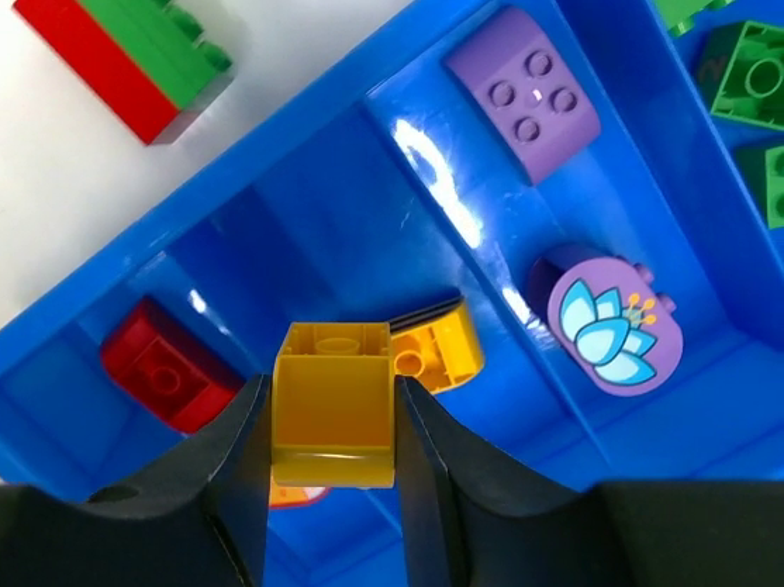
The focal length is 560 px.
Operator: Tallying items from right to left across the image, does the yellow lego at (331,389) get tallied before the purple brick at (510,65)?
Robot: No.
Operator: If the photo is cropped starting at the upper edge, would the yellow lego at (331,389) be removed before the purple brick at (510,65)?
Robot: No.
Operator: A lid slides in horizontally and hides the purple brick at (510,65) only after hiding the yellow lego at (331,389). From which side of the image does it enter: left or right?
Robot: Left.
